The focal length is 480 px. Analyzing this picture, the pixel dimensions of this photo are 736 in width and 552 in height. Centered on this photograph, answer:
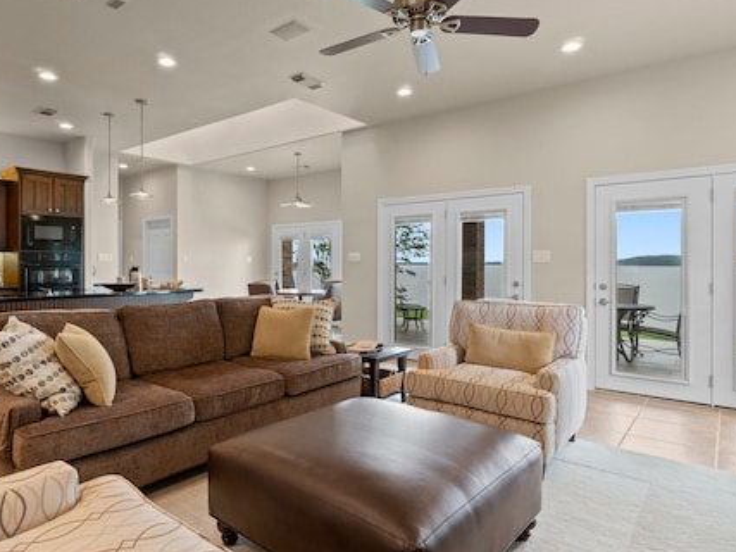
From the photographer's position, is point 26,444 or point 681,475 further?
point 681,475

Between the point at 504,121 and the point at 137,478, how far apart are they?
4.81 meters

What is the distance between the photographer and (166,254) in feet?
29.6

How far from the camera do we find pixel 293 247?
10235mm

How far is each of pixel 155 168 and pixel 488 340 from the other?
7.99 metres

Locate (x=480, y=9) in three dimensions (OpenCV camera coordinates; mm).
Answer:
(780, -1891, 3431)

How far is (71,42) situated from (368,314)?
435 cm

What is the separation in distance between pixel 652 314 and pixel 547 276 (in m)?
0.98

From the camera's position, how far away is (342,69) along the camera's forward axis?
439 centimetres

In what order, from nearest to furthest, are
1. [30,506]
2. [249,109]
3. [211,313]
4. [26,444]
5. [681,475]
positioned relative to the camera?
[30,506]
[26,444]
[681,475]
[211,313]
[249,109]

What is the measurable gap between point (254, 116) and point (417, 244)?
3387 millimetres

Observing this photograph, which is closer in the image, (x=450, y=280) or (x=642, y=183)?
(x=642, y=183)

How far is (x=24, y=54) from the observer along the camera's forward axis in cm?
390

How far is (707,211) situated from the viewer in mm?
4354

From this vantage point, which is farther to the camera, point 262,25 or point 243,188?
point 243,188

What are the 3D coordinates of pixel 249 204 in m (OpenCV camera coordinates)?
(-2.62, -1.56, 10.15)

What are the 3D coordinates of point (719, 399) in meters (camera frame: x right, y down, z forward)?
(3.00, 1.06, 4.34)

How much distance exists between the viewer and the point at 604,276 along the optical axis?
4.83 metres

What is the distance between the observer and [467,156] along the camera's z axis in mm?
5573

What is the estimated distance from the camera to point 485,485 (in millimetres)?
1772

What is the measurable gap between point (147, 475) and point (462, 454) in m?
1.67

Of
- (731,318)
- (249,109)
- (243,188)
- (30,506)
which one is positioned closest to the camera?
(30,506)

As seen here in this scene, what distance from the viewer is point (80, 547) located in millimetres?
1187
